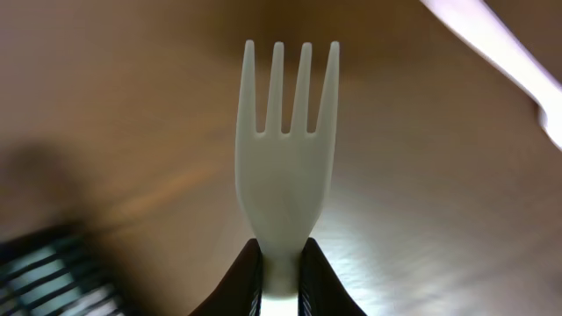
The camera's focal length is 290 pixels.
**Question:** Pick the farther one: pixel <123, 57> or pixel <514, 137>.
**Answer:** pixel <123, 57>

**Question:** distance pixel <468, 29> and pixel <514, 137>
Use centimetres.
**Answer:** ~7.2cm

**Question:** the depth at pixel <223, 110>? Use centimetres.
**Answer:** ~20.5cm

**Question:** Report the depth value at pixel <12, 104>. Use centimetres.
**Answer:** ~23.7cm

**Question:** Along the viewing direction, how far away is pixel <468, 29>? Use centimetres.
**Answer:** ~16.8cm

**Question:** For this image, is the camera closer to pixel <395, 168> or not, when compared with pixel <39, 59>?
**Answer:** yes

